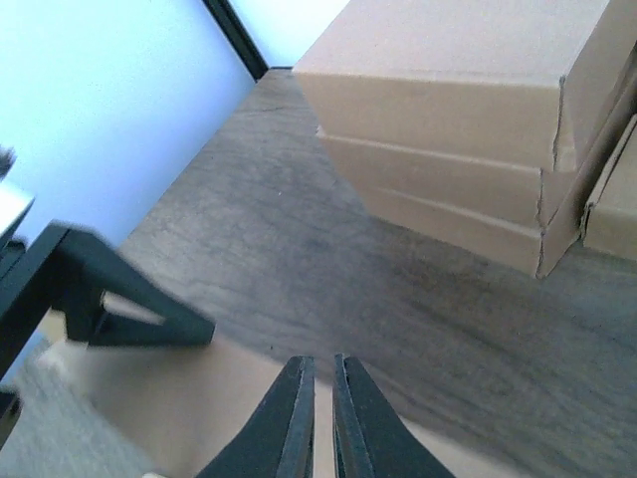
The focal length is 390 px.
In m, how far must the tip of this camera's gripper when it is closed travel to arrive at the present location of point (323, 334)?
0.281

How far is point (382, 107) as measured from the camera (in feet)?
0.845

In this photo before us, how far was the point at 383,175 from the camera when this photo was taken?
1.079 feet

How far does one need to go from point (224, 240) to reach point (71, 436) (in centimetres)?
28.4

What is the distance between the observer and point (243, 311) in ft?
1.410

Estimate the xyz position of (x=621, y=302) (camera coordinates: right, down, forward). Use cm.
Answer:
(22.2, 4.6, 27.9)

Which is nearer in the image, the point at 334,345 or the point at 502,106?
the point at 502,106

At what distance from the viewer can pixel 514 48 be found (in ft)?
0.654

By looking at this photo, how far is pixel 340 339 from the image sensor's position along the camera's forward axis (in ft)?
1.182

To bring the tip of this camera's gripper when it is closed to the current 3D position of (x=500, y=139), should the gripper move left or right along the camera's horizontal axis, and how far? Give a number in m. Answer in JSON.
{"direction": "right", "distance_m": 0.104}

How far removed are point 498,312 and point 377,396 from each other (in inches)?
10.97

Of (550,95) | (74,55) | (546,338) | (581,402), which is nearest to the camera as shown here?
(550,95)

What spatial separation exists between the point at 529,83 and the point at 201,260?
1.384 feet

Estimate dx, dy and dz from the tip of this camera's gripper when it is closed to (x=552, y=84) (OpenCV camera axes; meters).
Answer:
(0.108, -0.106, 0.083)

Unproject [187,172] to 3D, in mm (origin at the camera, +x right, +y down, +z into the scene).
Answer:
(-214, -110, 642)

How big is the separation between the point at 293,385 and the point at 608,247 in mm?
317

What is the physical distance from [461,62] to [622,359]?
0.742 feet

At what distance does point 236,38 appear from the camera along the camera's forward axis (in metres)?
0.710

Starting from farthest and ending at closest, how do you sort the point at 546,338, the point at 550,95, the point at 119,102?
the point at 119,102 > the point at 546,338 > the point at 550,95

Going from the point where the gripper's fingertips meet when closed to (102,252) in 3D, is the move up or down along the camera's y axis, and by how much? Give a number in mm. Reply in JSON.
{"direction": "up", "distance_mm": 28}

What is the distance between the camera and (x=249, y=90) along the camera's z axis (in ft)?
2.572

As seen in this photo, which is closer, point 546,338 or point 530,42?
point 530,42

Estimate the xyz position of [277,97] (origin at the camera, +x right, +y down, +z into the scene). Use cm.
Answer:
(-6.6, -23.7, 64.8)

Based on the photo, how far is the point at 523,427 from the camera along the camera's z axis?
0.868 feet

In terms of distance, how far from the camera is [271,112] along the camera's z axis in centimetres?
63.1

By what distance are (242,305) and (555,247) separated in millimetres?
308

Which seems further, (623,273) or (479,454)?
(623,273)
